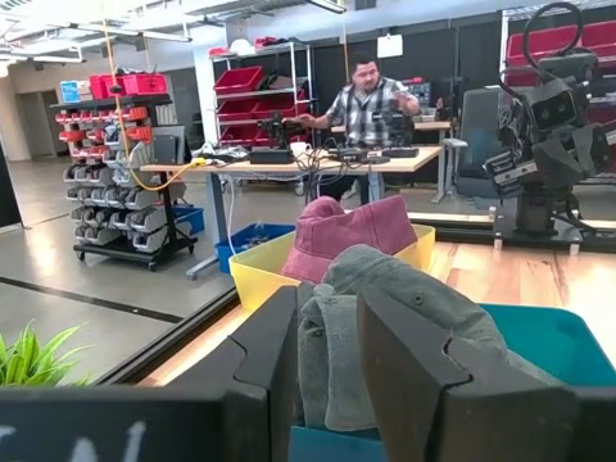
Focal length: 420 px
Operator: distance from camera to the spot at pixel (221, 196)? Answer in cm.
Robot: Somewhere near 308.0 cm.
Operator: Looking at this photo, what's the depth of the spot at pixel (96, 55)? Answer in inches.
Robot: Maybe 210.1 in.
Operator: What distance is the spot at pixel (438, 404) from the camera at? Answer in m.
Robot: 0.062 m or so.
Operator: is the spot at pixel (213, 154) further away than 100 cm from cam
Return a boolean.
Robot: True
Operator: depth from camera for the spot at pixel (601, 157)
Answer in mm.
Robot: Approximately 494 mm.
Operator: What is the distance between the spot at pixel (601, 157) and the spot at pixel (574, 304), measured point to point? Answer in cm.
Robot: That's roughly 17.7 cm.
